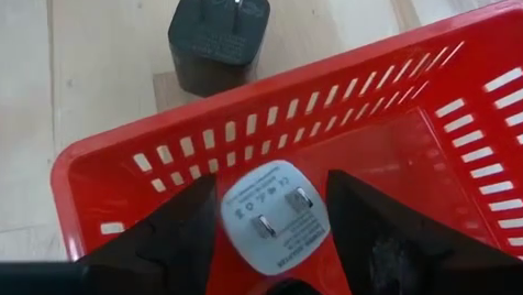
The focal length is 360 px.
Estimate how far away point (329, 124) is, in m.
0.14
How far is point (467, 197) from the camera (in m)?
0.15
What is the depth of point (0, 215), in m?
0.14
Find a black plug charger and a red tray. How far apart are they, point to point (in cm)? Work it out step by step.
Black plug charger: at (215, 36), depth ≈ 12.3 cm
Red tray: at (504, 130), depth ≈ 12.9 cm
Offset across the image ≈ 11.0 cm
Depth offset = 12.9 - 12.3 = 0.6 cm
Total distance = √(offset across the image² + depth offset²) = √(11.0² + 0.6²) = 11.0 cm
